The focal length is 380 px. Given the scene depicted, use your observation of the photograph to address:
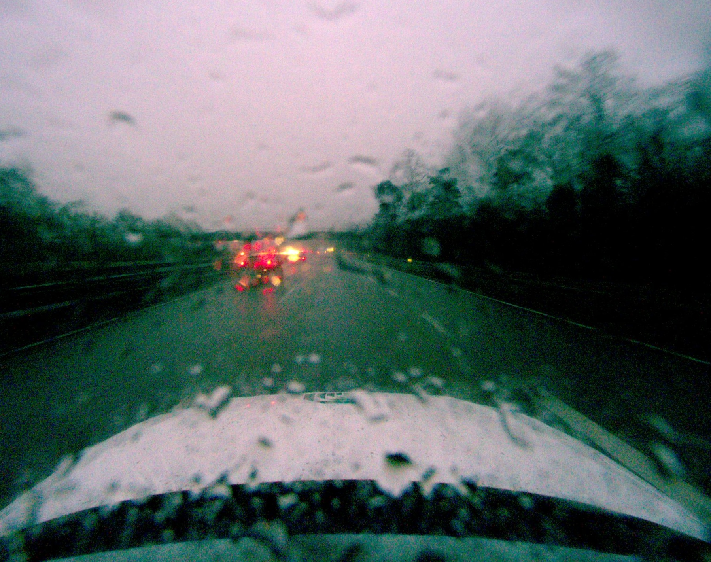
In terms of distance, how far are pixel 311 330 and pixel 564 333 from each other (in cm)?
481

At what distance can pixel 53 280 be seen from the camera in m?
8.46

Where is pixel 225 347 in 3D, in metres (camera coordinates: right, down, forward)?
(-2.11, 1.06, 6.21)

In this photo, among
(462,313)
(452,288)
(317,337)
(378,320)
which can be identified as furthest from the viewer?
(452,288)

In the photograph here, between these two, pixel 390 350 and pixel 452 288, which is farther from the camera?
pixel 452 288

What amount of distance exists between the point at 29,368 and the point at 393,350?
16.9 feet

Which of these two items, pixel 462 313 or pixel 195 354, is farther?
pixel 462 313

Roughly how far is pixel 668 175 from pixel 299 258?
112ft

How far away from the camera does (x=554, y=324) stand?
8.85 metres

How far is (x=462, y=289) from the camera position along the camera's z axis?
16.2 m

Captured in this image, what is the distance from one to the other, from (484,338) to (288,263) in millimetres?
38086

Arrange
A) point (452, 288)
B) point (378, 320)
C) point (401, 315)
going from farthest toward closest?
point (452, 288)
point (401, 315)
point (378, 320)

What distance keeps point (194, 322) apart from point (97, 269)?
13.5ft

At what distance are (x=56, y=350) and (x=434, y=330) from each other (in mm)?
6559

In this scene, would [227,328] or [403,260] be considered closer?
[227,328]

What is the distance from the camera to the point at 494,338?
6.99 m

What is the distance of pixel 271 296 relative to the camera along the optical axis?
15.2m

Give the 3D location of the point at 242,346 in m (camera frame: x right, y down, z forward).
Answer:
(-1.87, 1.06, 6.35)

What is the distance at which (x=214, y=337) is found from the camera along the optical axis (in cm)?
671

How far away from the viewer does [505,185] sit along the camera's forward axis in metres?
32.2

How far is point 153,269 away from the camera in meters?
13.5

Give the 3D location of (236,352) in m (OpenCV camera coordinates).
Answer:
(-1.90, 1.13, 6.11)

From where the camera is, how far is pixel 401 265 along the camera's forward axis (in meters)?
30.6
